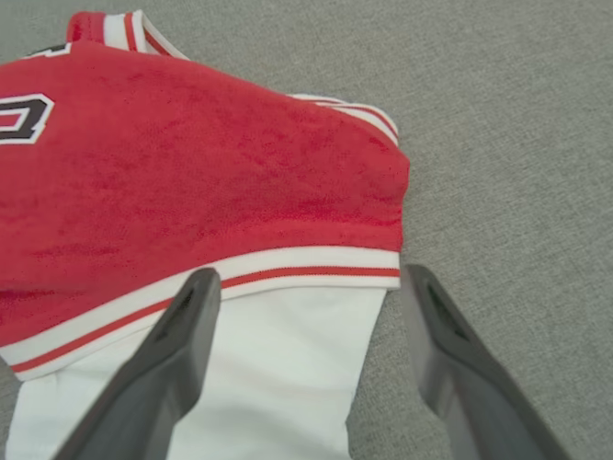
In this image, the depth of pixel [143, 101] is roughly 17 cm.
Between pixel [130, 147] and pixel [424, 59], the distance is 16 cm.
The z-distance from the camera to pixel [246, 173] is 18 cm.
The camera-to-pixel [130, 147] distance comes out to 17 cm.
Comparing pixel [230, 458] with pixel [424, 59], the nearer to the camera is pixel [230, 458].
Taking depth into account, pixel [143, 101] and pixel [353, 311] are 12 cm apart.
